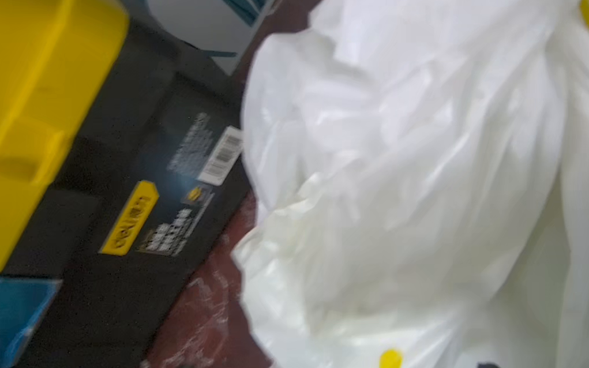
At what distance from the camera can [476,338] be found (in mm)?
133

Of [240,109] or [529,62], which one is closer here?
[529,62]

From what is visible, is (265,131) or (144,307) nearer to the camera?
(265,131)

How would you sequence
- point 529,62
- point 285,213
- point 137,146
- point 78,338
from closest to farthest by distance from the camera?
point 529,62 < point 285,213 < point 137,146 < point 78,338

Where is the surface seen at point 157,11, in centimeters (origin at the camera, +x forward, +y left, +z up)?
(39.3, 13.4, 16.0)

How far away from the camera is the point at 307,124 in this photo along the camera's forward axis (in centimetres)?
10.7

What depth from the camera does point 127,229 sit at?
0.878 ft

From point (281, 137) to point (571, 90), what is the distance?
0.106 metres

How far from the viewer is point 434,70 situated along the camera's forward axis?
84 mm

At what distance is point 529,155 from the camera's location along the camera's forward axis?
8.9 centimetres

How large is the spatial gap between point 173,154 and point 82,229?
0.065 m

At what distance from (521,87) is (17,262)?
257 mm

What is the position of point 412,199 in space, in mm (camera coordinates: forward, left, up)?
(97, -30, -4)

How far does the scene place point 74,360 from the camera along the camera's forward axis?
0.299 meters

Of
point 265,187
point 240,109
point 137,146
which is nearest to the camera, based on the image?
point 265,187

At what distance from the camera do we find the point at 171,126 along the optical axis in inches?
9.56

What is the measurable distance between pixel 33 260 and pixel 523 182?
0.822 feet

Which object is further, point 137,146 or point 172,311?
point 172,311

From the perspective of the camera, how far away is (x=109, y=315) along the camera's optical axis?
0.297m

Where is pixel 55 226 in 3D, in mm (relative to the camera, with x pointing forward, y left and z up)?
(233, 131, -21)

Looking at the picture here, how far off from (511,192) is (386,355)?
8.1 centimetres

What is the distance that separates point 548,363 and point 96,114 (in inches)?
8.56

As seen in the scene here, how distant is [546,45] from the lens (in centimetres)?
8.2
